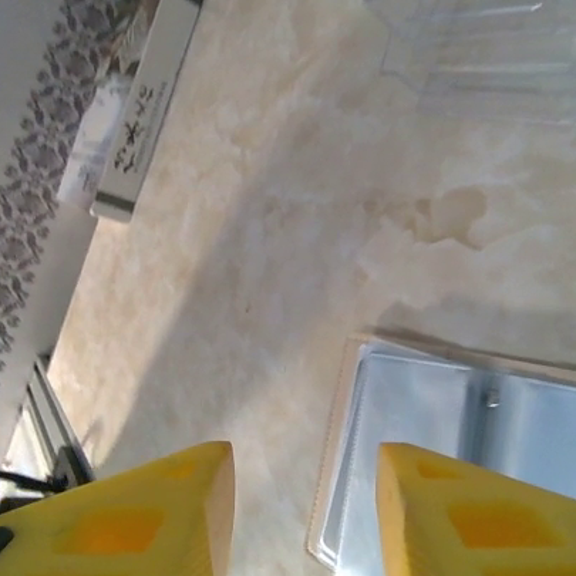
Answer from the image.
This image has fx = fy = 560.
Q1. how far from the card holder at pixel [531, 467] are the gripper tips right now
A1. 125 mm

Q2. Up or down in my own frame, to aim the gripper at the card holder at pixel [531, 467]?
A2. down

